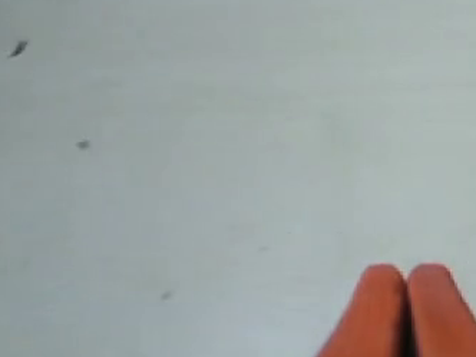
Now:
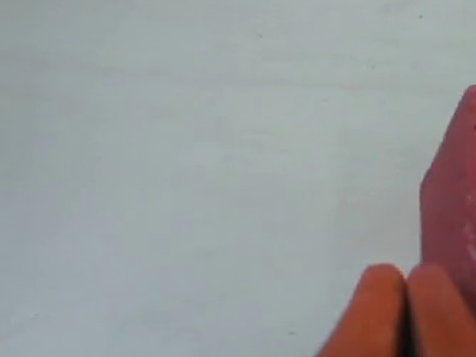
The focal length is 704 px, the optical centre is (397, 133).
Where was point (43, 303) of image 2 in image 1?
[403, 231]
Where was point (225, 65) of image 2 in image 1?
out of view
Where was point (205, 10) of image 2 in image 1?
[472, 43]
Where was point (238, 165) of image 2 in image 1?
out of view
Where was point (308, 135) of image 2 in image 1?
out of view
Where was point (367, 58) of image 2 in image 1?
out of view
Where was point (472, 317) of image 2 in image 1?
on the gripper
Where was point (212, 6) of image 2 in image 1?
out of view
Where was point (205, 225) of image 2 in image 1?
out of view
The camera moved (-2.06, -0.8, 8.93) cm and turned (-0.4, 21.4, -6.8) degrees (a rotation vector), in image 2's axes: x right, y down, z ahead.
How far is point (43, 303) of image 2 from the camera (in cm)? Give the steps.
Same point in image 1: (403, 231)
Lens distortion: too large to triangulate
Depth: about 15.5 cm
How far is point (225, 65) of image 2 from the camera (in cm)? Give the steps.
Same point in image 1: out of view, so can't triangulate
Depth: about 19.3 cm
